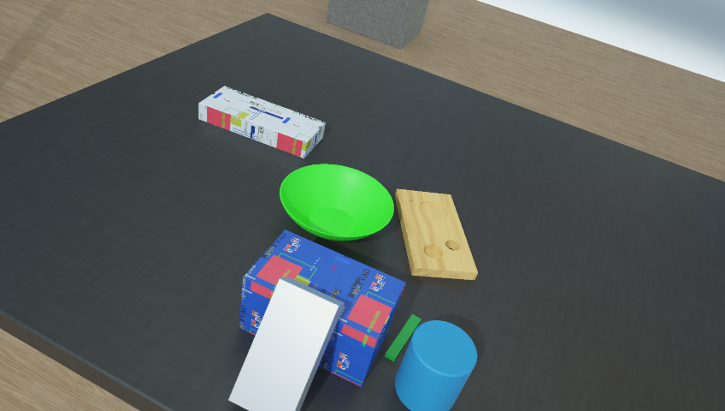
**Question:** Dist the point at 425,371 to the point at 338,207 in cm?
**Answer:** 28.1 cm

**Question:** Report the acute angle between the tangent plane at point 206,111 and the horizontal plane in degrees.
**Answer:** 90 deg

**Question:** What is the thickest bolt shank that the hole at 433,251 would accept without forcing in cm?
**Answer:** 2.4 cm

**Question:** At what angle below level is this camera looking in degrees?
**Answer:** 37 deg

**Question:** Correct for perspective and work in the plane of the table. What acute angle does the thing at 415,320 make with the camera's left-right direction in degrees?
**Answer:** 60 deg

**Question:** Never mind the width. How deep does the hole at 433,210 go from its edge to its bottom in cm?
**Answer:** 0.3 cm

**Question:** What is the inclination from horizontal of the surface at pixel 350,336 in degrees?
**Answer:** 90 deg

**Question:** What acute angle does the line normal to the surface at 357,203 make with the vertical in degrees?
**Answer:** 40 deg

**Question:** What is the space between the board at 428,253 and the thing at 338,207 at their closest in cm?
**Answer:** 3.4 cm

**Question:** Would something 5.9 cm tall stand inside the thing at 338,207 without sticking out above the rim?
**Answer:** no

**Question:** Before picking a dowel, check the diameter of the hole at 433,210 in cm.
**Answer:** 3.9 cm

